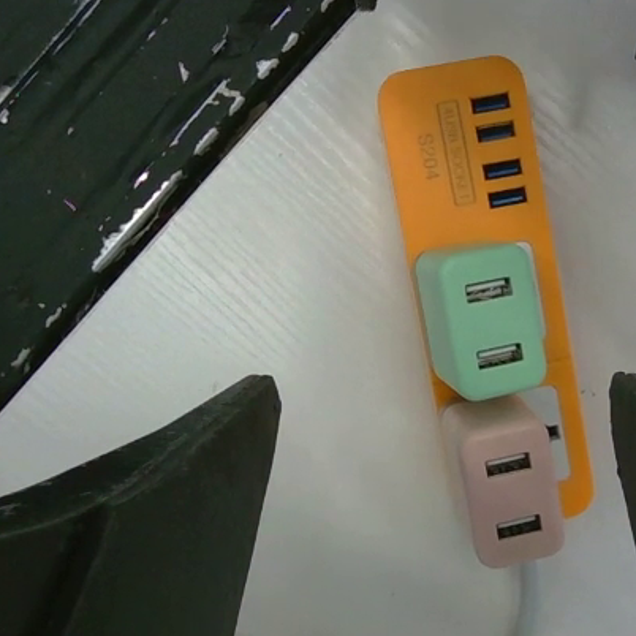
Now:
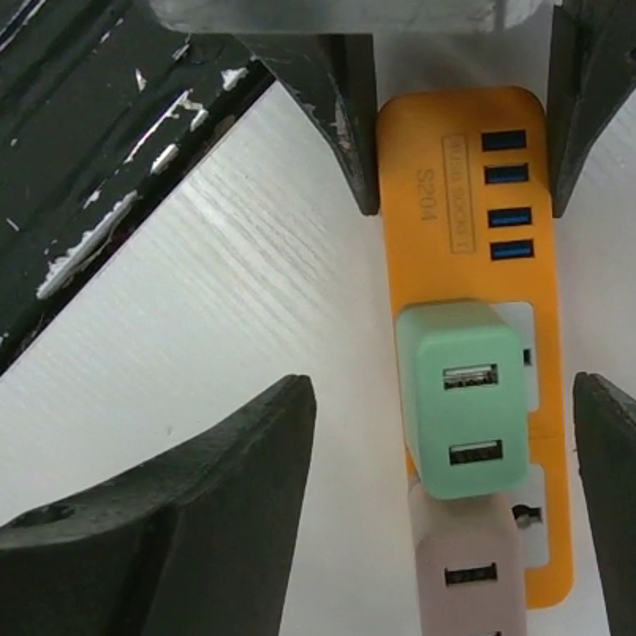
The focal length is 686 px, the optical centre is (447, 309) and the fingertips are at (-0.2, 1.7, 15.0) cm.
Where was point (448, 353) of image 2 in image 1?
[467, 270]
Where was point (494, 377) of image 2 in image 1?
[508, 289]
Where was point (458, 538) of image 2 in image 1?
[493, 435]
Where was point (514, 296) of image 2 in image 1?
[514, 237]
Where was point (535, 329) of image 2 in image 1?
[536, 267]
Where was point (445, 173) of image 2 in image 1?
[442, 136]
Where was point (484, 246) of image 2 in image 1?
[483, 196]
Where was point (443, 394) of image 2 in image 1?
[467, 306]
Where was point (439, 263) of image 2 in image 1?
[445, 215]
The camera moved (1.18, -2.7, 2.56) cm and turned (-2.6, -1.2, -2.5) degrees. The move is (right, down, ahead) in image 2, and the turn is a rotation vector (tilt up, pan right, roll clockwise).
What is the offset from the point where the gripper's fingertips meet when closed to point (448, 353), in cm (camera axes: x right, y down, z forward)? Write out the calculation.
In image 1: (467, 270)
Lens distortion: small
Without the rotation = (467, 270) rotated by (2.6, 1.2, 2.5) degrees = (484, 240)
Shift in y = 240 - 353 = -113 px
Pixels from centre = 240 - 309 = -69 px
Depth = (focal length · move down - pixels from centre · move ahead) / shift = (686 · (-2.7) - (-69) · 2.56) / (-113) = (-1852.2 - (-176.64)) / (-113) = -1675.56 / (-113) = 14.8 cm
Right of the camera = (x - centre x) · depth / focal length = (448 - 447) · 14.8 / 686 = 0.0 cm
Down from the camera = (y - centre y) · depth / focal length = (353 - 309) · 14.8 / 686 = 0.9 cm
Offset = (right, down, depth) - fingertips = (0.0, 0.9, 14.8) - (-0.2, 1.7, 15.0) = (0.2, -0.8, -0.2) cm
Between the fingers? yes
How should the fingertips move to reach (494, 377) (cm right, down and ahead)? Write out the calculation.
In image 1: (508, 289)
Lens distortion: small
Without the rotation = (508, 289) rotated by (2.6, 1.2, 2.5) degrees = (524, 261)
Shift in y = 261 - 377 = -116 px
Pixels from centre = 261 - 309 = -48 px
Depth = (focal length · move down - pixels from centre · move ahead) / shift = (686 · (-2.7) - (-48) · 2.56) / (-116) = (-1852.2 - (-122.88)) / (-116) = -1729.32 / (-116) = 14.9 cm
Right of the camera = (x - centre x) · depth / focal length = (494 - 447) · 14.9 / 686 = 1.0 cm
Down from the camera = (y - centre y) · depth / focal length = (377 - 309) · 14.9 / 686 = 1.5 cm
Offset = (right, down, depth) - fingertips = (1.0, 1.5, 14.9) - (-0.2, 1.7, 15.0) = (1.2, -0.2, -0.1) cm
Between the fingers? yes
